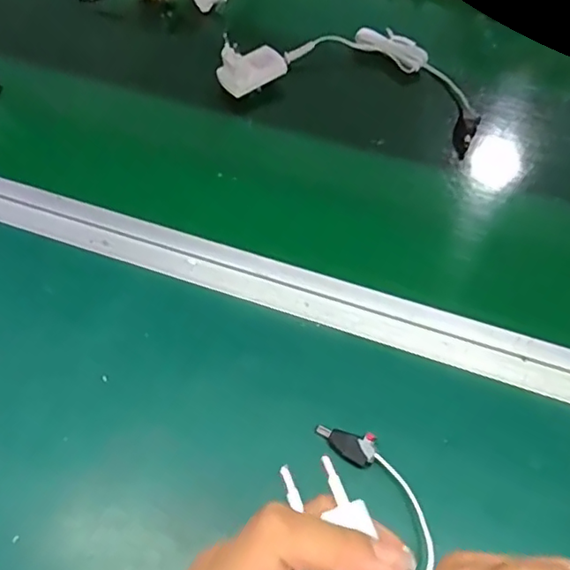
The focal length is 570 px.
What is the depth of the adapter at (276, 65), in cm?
54.3
